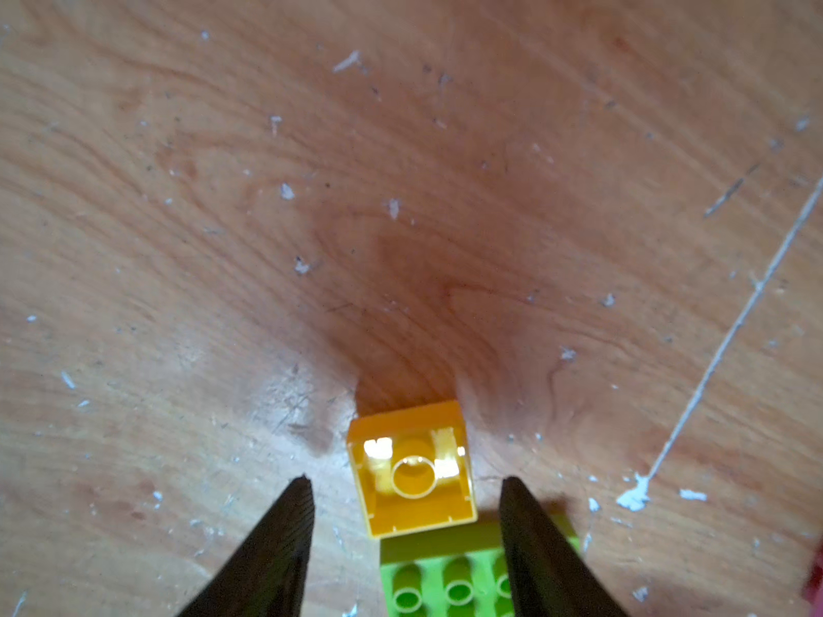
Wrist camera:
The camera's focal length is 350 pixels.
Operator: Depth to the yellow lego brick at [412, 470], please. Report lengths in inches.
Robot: 3.8 in
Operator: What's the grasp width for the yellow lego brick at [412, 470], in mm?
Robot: 32 mm
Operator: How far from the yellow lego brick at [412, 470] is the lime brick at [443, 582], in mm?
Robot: 41 mm
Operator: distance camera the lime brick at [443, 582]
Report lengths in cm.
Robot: 10.9 cm
